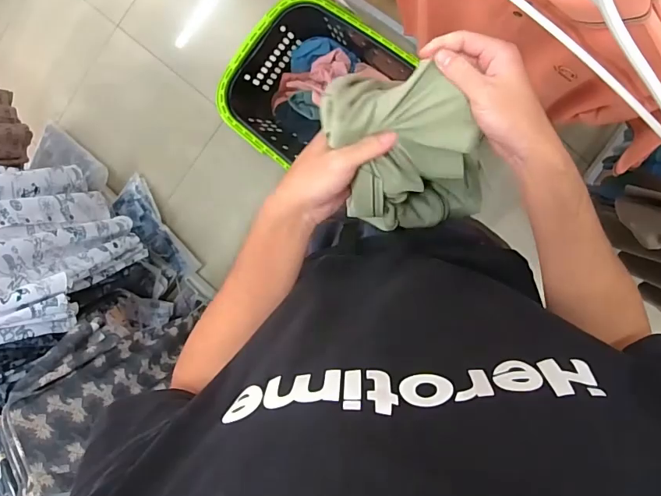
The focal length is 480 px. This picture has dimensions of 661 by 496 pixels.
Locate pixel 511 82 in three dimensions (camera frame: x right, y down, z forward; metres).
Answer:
(0.151, -0.132, 0.356)

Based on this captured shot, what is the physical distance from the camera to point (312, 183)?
0.427m

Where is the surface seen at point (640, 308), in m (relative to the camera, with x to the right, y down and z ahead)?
(0.292, 0.065, 0.381)

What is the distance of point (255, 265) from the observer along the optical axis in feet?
1.433

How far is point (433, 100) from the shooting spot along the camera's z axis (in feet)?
1.287

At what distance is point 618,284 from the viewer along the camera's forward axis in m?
0.375

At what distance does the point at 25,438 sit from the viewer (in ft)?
1.766

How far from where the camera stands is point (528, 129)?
36.0 centimetres

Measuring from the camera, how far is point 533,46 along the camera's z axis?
0.521m

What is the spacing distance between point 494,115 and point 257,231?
23.4cm

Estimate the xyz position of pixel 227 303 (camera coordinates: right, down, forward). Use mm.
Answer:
(-95, 53, 435)

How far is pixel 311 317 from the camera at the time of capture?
1.246 feet

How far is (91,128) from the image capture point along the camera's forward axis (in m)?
1.630
